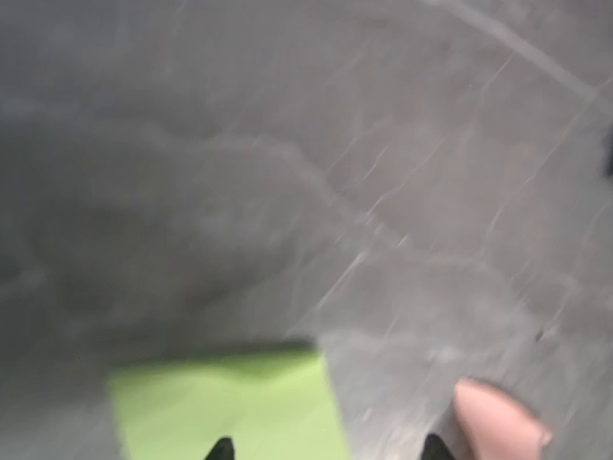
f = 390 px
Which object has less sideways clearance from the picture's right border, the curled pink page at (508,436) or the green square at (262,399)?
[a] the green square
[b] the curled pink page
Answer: [b]
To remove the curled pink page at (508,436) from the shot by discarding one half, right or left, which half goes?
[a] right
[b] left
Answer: [a]
